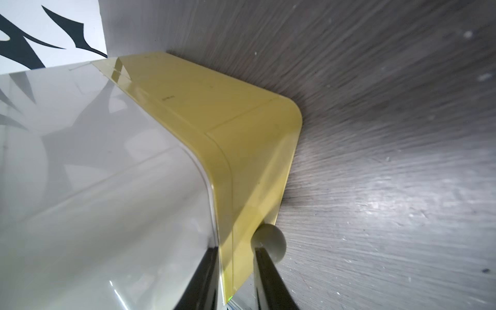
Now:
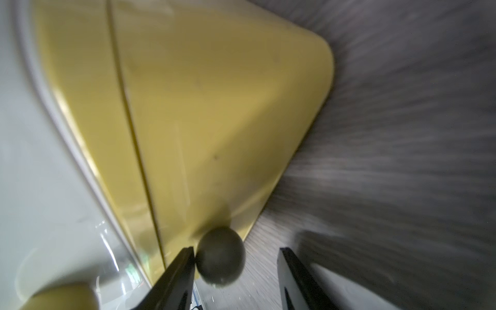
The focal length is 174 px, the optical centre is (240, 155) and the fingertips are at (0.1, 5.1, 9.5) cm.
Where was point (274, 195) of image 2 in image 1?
[287, 188]
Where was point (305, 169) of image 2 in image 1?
[301, 165]
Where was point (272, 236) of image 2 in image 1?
[294, 216]
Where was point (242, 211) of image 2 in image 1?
[271, 208]
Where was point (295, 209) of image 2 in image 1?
[303, 191]
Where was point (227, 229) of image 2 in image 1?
[264, 224]
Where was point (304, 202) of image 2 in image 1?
[307, 185]
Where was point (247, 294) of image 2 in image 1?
[287, 269]
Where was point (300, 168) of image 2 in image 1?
[298, 166]
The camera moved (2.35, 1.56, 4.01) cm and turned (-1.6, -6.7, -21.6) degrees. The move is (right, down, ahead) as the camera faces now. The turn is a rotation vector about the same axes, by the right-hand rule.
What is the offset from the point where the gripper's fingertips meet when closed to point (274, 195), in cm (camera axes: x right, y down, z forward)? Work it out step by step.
Match in image 1: (287, 188)
Lens distortion: small
With the camera's turn undone = (287, 188) rotated by (1.6, 6.7, 21.6) degrees = (294, 203)
Disparity in x = 294 - 274 = 20 px
Pixels from centre = 294 - 240 = 54 px
Depth = (focal length × move right - pixels from centre × move ahead) / disparity = (174 × 2.35 - 54 × 4.01) / 20 = (408.9 - 216.54) / 20 = 192.36 / 20 = 9.6 cm
Right of the camera ≈ 1.9 cm
Down from the camera ≈ 2.0 cm
Offset = (right, down, depth) - fingertips = (1.9, 2.0, 9.6) - (0.1, 5.1, 9.5) = (1.8, -3.1, 0.1) cm
If I closed now, would that point be between the fingertips? no
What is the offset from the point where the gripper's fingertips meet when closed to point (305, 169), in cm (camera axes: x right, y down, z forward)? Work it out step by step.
Match in image 1: (301, 165)
Lens distortion: small
With the camera's turn undone = (301, 165) rotated by (1.6, 6.7, 21.6) degrees = (317, 187)
Disparity in y = 187 - 169 = 18 px
Pixels from centre = 187 - 155 = 32 px
Depth = (focal length × move down - pixels from centre × move ahead) / disparity = (174 × 1.56 - 32 × 4.01) / 18 = (271.44 - 128.32) / 18 = 143.12 / 18 = 8.0 cm
Right of the camera = (x - centre x) × depth / focal length = (305 - 240) × 8.0 / 174 = 3.0 cm
Down from the camera = (y - centre y) × depth / focal length = (169 - 155) × 8.0 / 174 = 0.6 cm
Offset = (right, down, depth) - fingertips = (3.0, 0.6, 8.0) - (0.1, 5.1, 9.5) = (2.9, -4.5, -1.5) cm
If I closed now, would that point be between the fingertips? no
